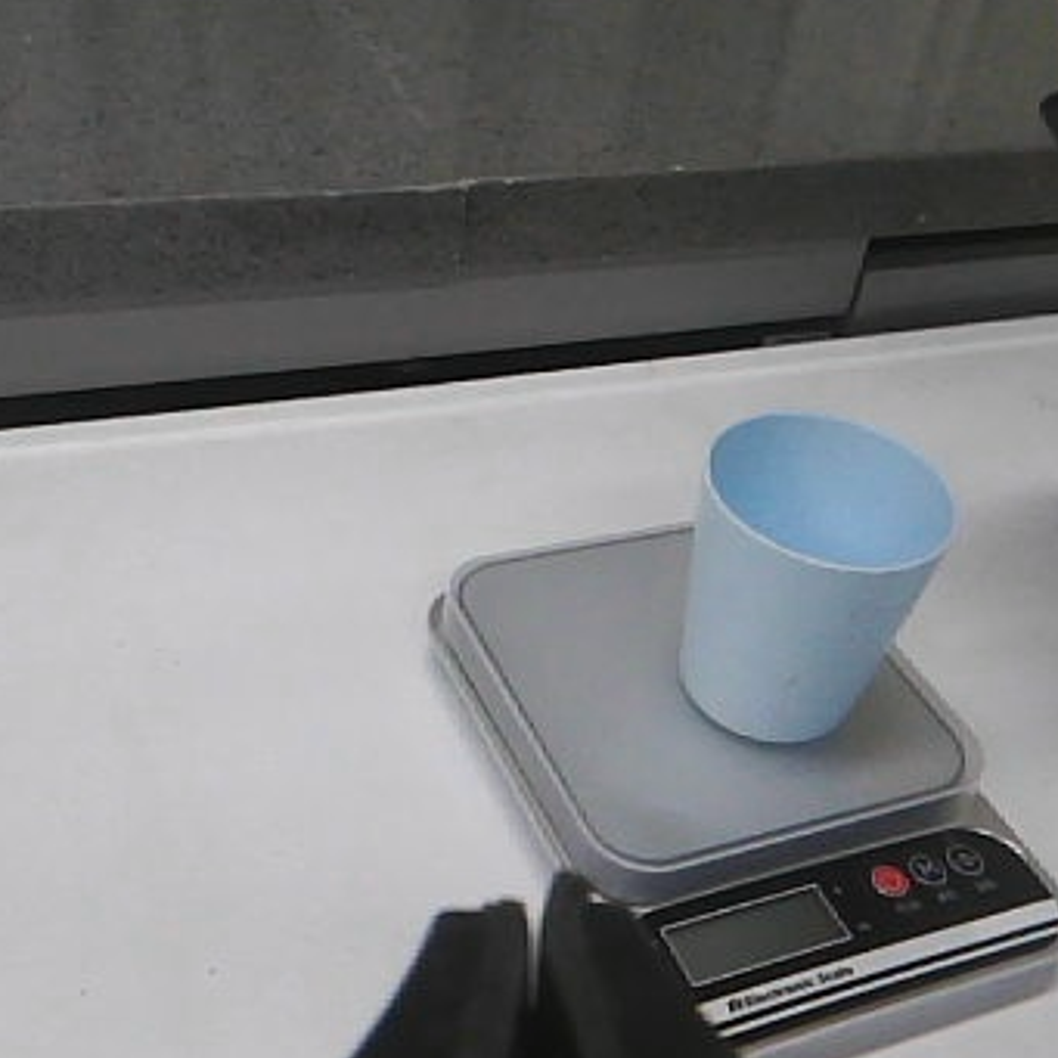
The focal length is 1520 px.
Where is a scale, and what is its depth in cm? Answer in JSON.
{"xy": [842, 901], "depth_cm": 45.6}
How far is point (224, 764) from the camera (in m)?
0.493
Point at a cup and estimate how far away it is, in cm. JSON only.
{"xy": [826, 522], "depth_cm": 48.0}
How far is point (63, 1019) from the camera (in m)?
0.417
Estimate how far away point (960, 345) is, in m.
0.763
